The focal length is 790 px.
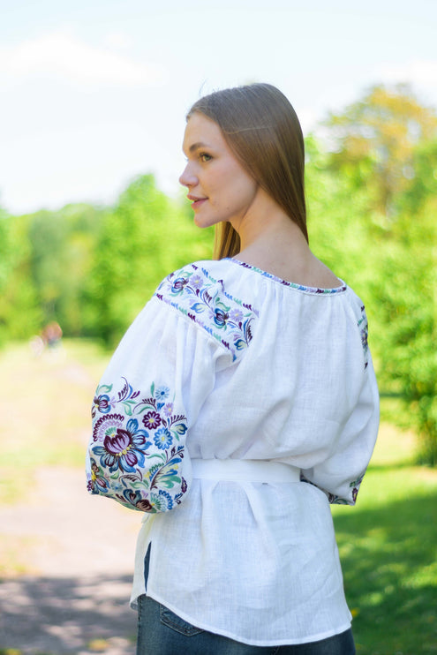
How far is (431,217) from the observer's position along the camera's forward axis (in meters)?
12.8

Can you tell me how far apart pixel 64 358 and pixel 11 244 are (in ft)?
35.4

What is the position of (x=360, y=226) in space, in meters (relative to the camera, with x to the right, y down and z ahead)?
(2.99, -2.12, 16.66)

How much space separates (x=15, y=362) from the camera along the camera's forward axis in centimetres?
3834

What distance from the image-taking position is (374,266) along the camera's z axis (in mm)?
14602

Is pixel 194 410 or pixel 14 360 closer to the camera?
pixel 194 410

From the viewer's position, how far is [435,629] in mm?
4672

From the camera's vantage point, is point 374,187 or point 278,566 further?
point 374,187

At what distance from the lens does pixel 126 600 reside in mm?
5609

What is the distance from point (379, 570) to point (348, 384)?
4.84 metres

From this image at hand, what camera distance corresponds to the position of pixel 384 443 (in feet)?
54.0

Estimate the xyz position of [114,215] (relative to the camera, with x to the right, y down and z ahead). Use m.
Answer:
(-5.37, -5.76, 40.88)

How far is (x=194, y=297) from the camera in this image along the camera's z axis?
152 centimetres

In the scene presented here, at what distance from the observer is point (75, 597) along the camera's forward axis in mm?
5645

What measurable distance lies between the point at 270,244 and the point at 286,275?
0.26ft

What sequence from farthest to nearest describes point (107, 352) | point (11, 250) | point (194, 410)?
point (107, 352), point (11, 250), point (194, 410)

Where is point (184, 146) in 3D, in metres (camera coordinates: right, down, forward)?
(-0.07, -0.39, 1.73)

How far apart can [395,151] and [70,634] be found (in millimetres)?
35402

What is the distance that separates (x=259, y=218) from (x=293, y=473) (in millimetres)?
546

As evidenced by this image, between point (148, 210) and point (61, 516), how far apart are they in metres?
32.0

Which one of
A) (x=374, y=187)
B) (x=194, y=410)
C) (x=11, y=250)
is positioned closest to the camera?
(x=194, y=410)

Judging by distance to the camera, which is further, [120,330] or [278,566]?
[120,330]

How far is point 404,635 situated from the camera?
15.1 feet
